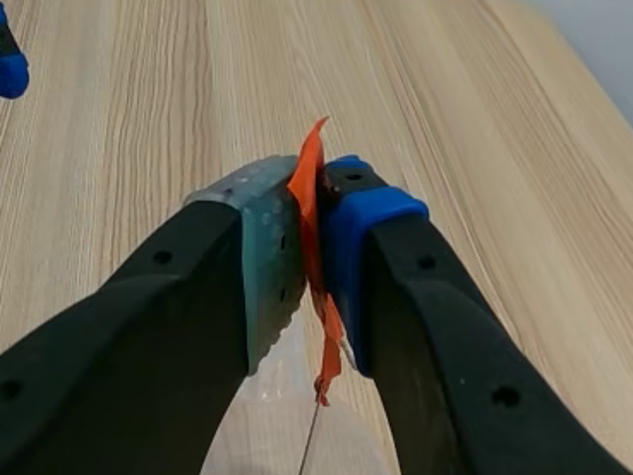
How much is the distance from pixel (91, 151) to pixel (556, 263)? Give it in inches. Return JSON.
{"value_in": 13.5}

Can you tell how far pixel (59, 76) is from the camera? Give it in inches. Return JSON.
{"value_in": 21.0}

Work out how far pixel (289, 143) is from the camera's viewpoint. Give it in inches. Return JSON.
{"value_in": 20.7}

